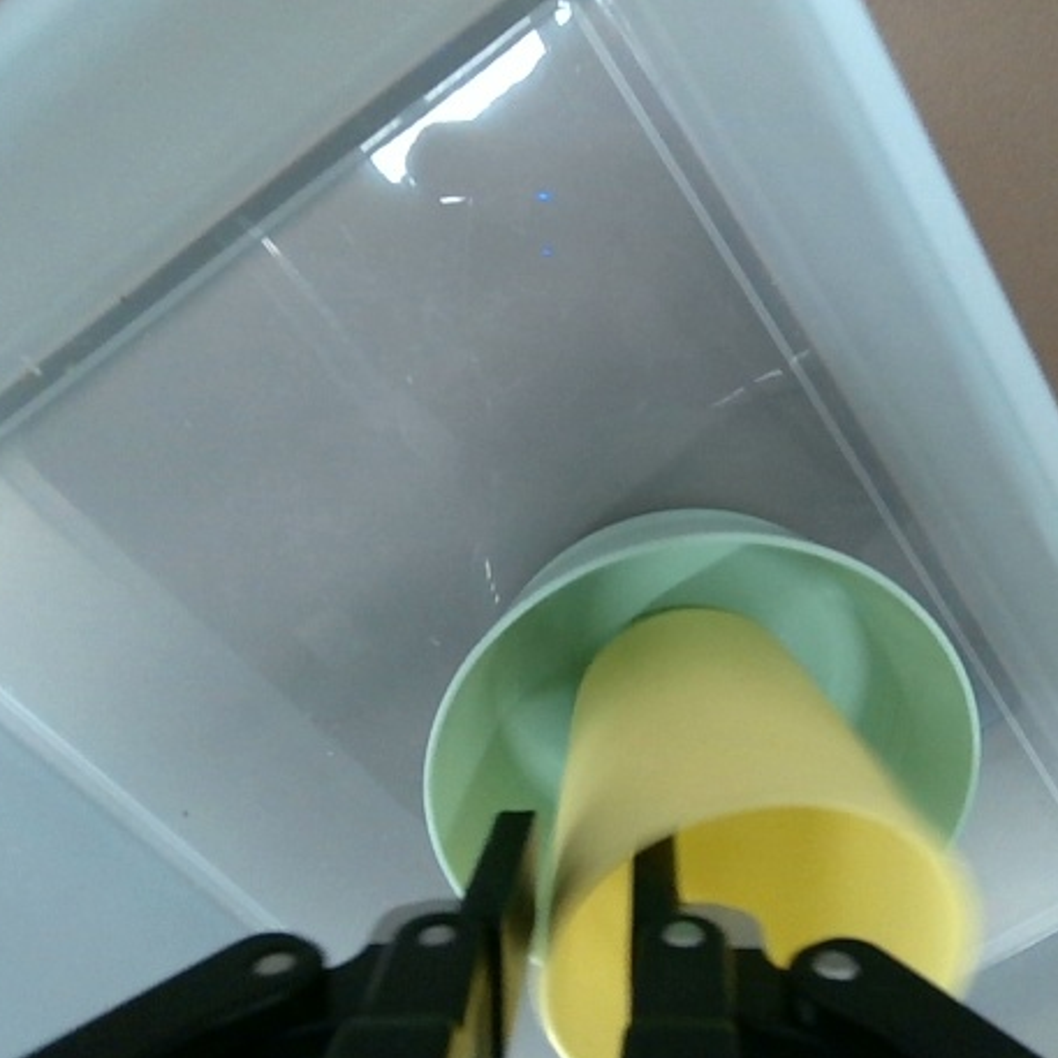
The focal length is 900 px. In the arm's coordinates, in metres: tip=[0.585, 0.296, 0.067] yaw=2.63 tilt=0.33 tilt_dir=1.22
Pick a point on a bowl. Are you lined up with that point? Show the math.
Bowl: at (887, 656)
Where the gripper would land: (582, 865)
Gap right in the picture ≈ 0.073 m
Gap up in the picture ≈ 0.008 m
Picture right, in the arm's axes = (cos(yaw), sin(yaw)) = (cos(2.63), sin(2.63)) = (-0.872, 0.490)
Picture up, in the arm's axes = (-sin(yaw), cos(yaw)) = (-0.490, -0.872)
Move = gap right × picture right + gap up × picture up = 0.073 × (-0.872, 0.490) + 0.008 × (-0.490, -0.872) = (-0.068, 0.029) m
Goal = tip + move = (0.585, 0.296) + (-0.068, 0.029) = (0.517, 0.325) m
Length of the move = √((-0.068)² + 0.029²) = 0.074 m
Lined up (within 0.02 m)? 0.074 ≥ 0.02, so no
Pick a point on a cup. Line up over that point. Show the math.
Cup: at (725, 795)
Where the gripper would land: (582, 865)
Gap right in the picture ≈ 0.023 m
Gap up in the picture ≈ 0.028 m
Picture right, in the arm's axes = (cos(yaw), sin(yaw)) = (cos(2.63), sin(2.63)) = (-0.872, 0.490)
Picture up, in the arm's axes = (-sin(yaw), cos(yaw)) = (-0.490, -0.872)
Move = gap right × picture right + gap up × picture up = 0.023 × (-0.872, 0.490) + 0.028 × (-0.490, -0.872) = (-0.034, -0.013) m
Goal = tip + move = (0.585, 0.296) + (-0.034, -0.013) = (0.551, 0.283) m
Length of the move = √((-0.034)² + (-0.013)²) = 0.036 m
Already lined up (within 0.02 m)? 0.036 ≥ 0.02, so no
